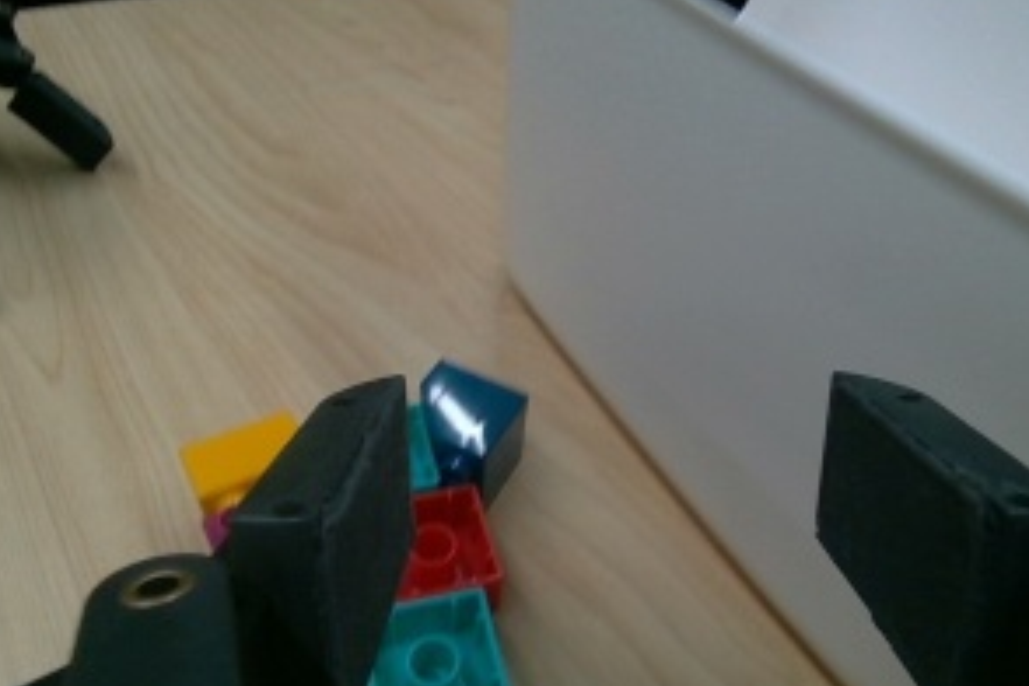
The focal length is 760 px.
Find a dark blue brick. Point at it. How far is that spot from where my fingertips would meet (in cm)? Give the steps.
Where the fingertips would meet: pixel (615, 419), depth: about 11.2 cm
Dark blue brick: pixel (474, 418), depth: about 22.7 cm
Ahead = object depth - fingertip depth = 22.7 - 11.2 = 11.5 cm
Right of the fingertips: about -3.3 cm
Down from the fingertips: about 0.7 cm
Straight-line distance = sqrt(ahead^2 + right^2 + down^2) = sqrt(11.5^2 + (-3.3)^2 + 0.7^2) = 12.0 cm
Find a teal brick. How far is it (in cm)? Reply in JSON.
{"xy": [442, 670], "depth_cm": 19.1}
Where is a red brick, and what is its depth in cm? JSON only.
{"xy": [449, 544], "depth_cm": 20.9}
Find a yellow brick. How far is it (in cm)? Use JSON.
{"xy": [236, 460], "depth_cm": 20.8}
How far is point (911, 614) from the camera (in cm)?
7.7
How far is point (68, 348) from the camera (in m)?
0.27
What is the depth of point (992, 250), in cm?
12.3
